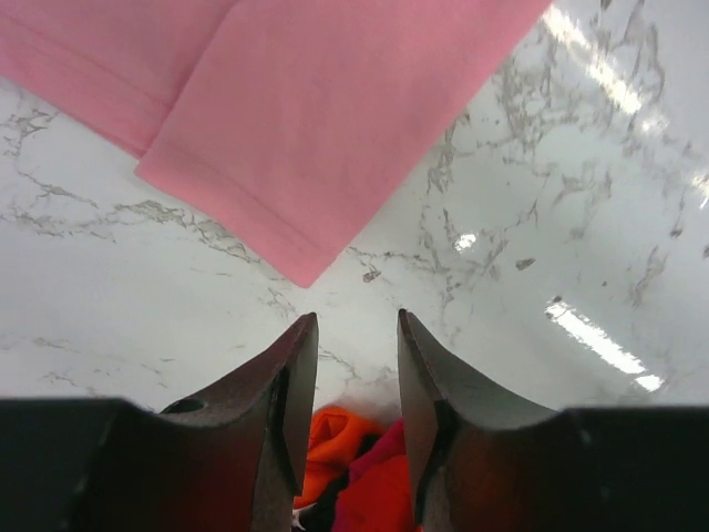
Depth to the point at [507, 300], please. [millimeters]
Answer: 252
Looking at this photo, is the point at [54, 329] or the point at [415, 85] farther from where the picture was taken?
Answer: point at [54, 329]
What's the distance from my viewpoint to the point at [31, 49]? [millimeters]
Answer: 185
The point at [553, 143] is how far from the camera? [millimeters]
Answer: 210
